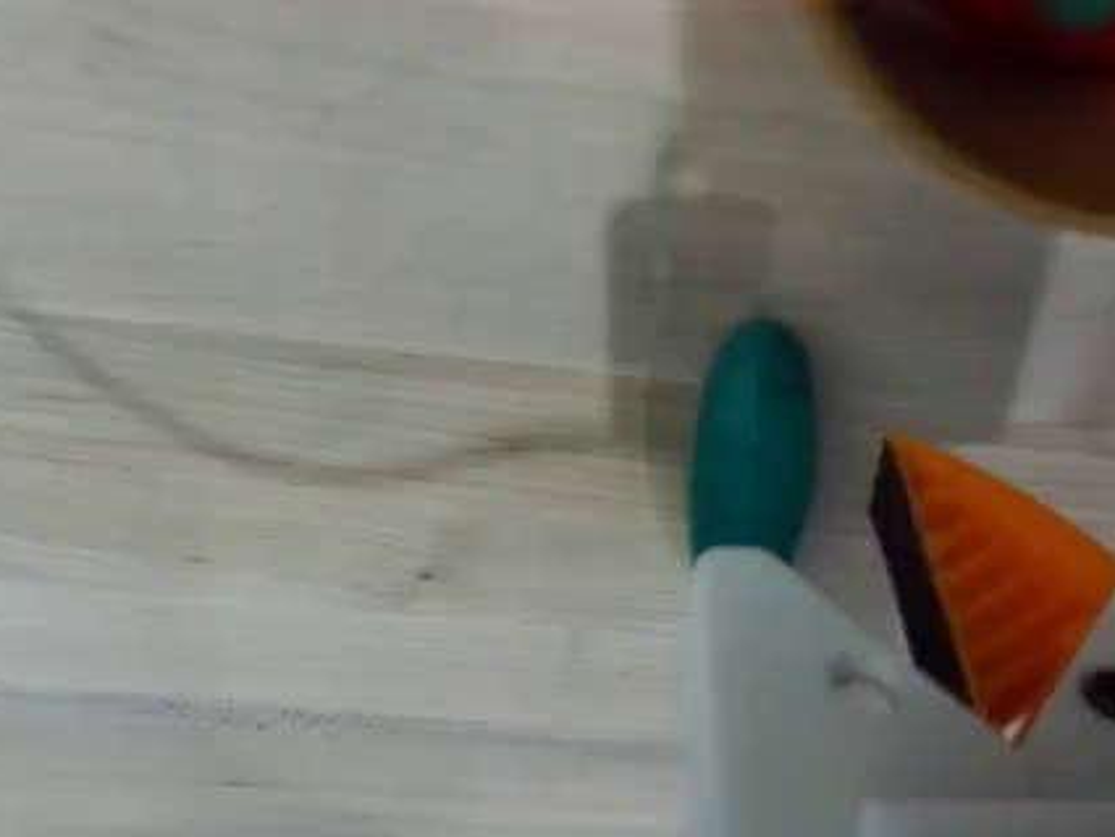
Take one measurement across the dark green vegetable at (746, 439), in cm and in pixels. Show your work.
Actual size ≈ 3.0 cm
Edges: (693, 439), (817, 439)
Size in the image = 817 - 693 = 124 px
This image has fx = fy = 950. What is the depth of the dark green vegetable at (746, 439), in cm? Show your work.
Depth = focal length × actual size / size in the image = 950 × 3.0 / 124 = 23.0 cm
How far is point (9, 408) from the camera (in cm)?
25.2
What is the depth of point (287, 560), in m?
0.273
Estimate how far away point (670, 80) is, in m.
0.217
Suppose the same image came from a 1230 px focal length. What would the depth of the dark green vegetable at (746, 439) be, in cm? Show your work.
Depth = focal length × actual size / size in the image = 1230 × 3.0 / 124 = 29.8 cm
